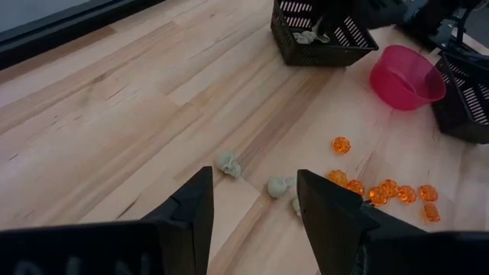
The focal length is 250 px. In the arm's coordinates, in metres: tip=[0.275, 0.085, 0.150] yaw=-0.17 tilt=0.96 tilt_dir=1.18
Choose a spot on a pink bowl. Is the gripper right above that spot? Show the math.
Pink bowl: at (399, 83)
Where the gripper would land: (210, 245)
Error right in the image ≈ 0.269 m
Error up in the image ≈ 0.239 m
Image right, in the arm's axes = (cos(yaw), sin(yaw)) = (cos(-0.17), sin(-0.17)) = (0.986, -0.169)
Image up, in the arm's axes = (-sin(yaw), cos(yaw)) = (0.169, 0.986)
Move = error right · image right + error up · image up = 0.269 · (0.986, -0.169) + 0.239 · (0.169, 0.986) = (0.306, 0.190) m
Goal = tip + move = (0.275, 0.085) + (0.306, 0.190) = (0.581, 0.275) m
Distance to move = √(0.306² + 0.190²) = 0.360 m
Lined up (within 0.02 m)? 0.360 ≥ 0.02, so no
